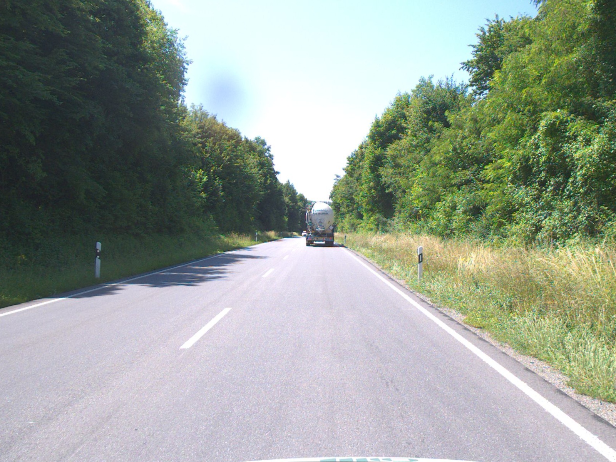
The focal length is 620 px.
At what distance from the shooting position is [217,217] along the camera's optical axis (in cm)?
6805

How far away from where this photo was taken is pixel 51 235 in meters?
25.7

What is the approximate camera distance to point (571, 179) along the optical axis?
58.3 feet

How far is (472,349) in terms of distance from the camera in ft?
26.2

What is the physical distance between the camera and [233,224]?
77782 mm

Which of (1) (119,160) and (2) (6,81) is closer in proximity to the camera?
(2) (6,81)

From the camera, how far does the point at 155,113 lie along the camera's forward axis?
118 feet

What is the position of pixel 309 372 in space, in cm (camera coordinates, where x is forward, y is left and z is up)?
(667, -2, -145)

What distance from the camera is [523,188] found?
21.7m

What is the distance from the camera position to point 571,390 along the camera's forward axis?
6.01m

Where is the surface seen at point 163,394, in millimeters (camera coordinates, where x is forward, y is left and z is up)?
(5832, 1333, -1444)

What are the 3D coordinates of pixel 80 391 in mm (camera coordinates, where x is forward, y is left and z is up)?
(5997, 2151, -1451)

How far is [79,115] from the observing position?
23900 mm

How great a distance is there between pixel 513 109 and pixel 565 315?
15.1m

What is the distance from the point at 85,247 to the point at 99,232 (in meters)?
3.93

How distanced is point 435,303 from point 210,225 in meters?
49.4

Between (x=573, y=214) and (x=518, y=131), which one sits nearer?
(x=573, y=214)

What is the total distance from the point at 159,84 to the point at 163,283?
1837 centimetres

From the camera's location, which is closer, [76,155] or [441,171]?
[76,155]

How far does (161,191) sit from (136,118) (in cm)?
1172

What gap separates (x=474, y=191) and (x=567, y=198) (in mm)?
8687

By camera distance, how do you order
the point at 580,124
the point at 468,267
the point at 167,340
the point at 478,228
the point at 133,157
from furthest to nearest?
the point at 133,157 > the point at 478,228 > the point at 580,124 > the point at 468,267 > the point at 167,340

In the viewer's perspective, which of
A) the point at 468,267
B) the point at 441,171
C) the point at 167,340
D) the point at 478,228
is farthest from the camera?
the point at 441,171
